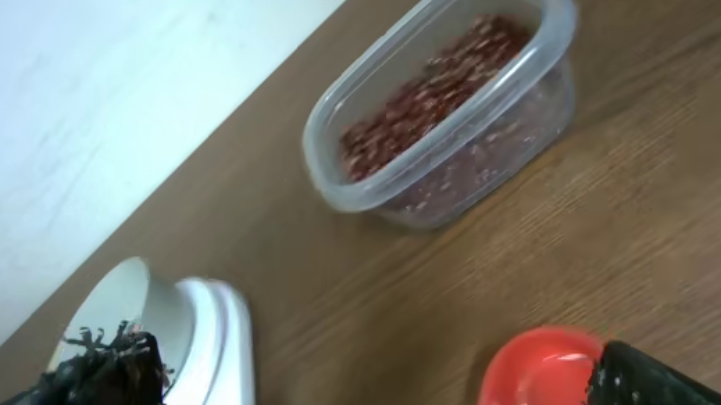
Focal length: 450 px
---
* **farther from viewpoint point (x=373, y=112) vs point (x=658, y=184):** point (x=373, y=112)
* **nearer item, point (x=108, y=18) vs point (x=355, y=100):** point (x=355, y=100)
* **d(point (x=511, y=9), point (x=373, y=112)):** 107 mm
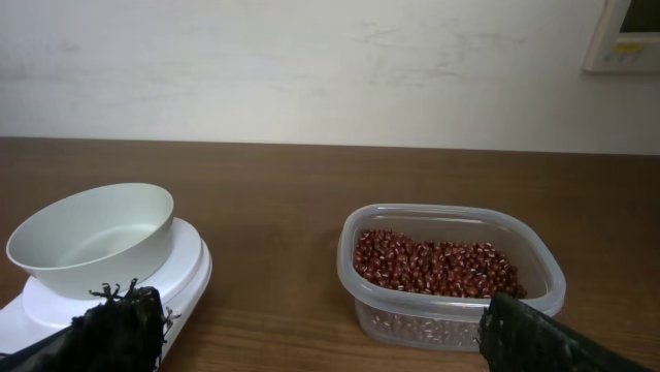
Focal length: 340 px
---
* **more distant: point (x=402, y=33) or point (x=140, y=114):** point (x=140, y=114)
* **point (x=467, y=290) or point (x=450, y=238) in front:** point (x=467, y=290)
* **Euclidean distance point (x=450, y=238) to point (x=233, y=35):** 474 mm
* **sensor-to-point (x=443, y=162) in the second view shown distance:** 564 mm
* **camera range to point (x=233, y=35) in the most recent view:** 560 mm
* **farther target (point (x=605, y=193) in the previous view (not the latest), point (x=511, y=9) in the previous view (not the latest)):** point (x=511, y=9) in the previous view (not the latest)
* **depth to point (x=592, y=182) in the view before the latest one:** 228 mm
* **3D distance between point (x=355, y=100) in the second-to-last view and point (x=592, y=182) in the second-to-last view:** 156 mm
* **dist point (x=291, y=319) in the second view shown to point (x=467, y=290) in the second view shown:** 150 mm
